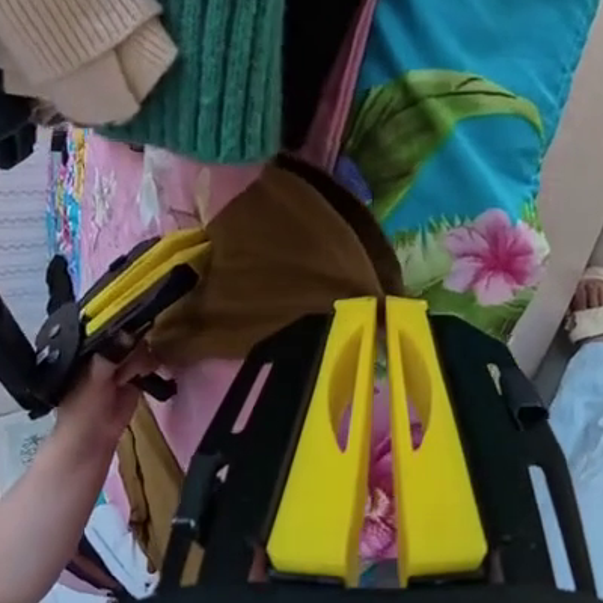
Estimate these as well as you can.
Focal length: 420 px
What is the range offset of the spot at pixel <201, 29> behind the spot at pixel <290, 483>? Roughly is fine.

4 cm.

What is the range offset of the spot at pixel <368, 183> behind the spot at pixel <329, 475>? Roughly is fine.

13 cm.

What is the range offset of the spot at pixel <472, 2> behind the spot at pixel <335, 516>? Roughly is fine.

9 cm.

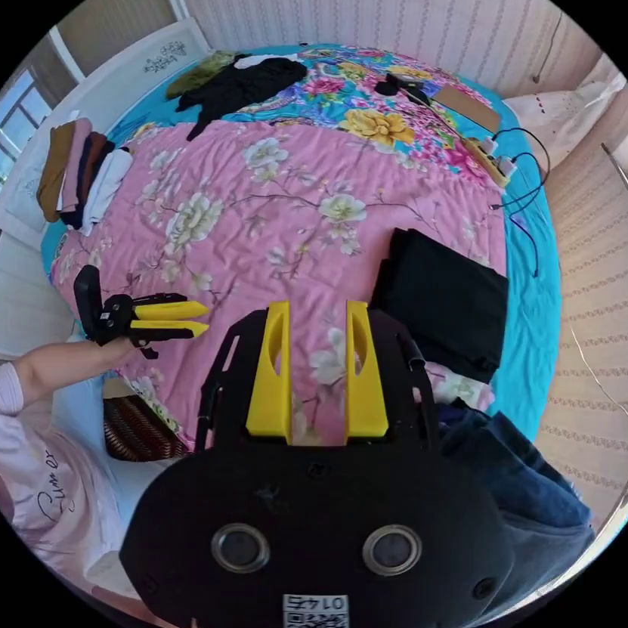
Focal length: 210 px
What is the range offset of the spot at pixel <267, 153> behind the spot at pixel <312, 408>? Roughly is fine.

9 cm.

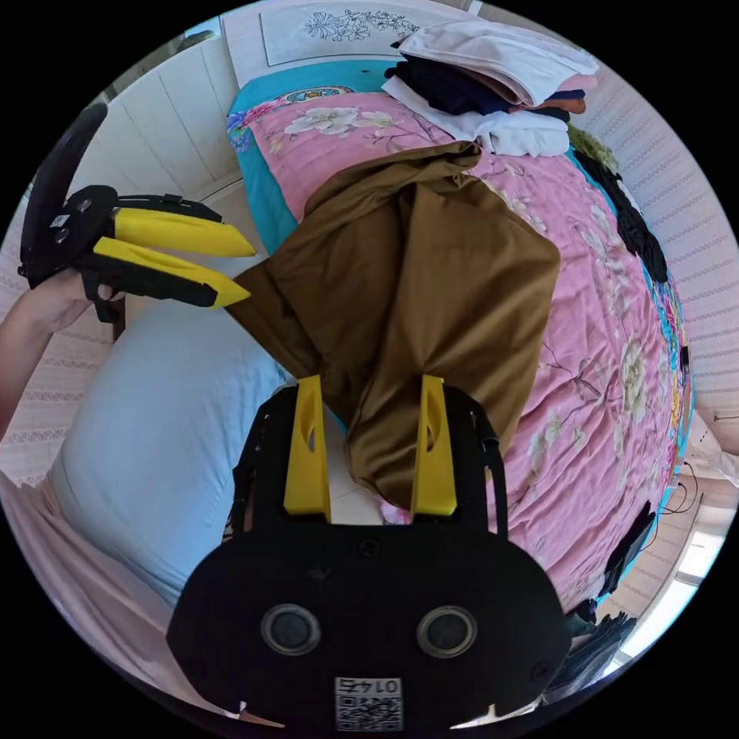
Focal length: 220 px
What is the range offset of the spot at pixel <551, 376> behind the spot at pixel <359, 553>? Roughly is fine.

16 cm.

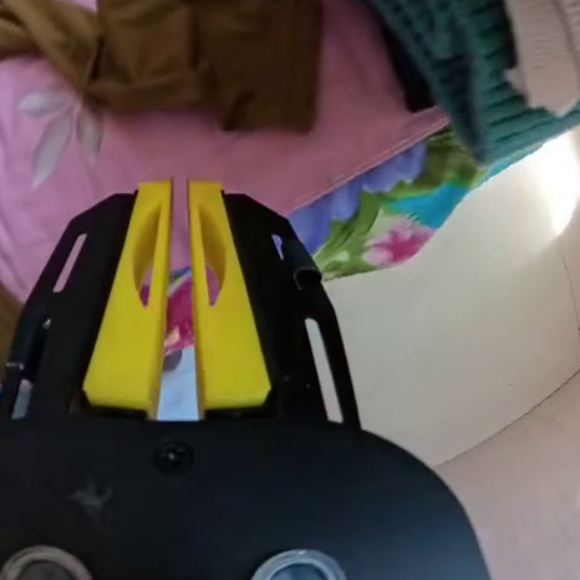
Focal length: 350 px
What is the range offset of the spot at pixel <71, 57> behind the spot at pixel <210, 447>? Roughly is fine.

12 cm.

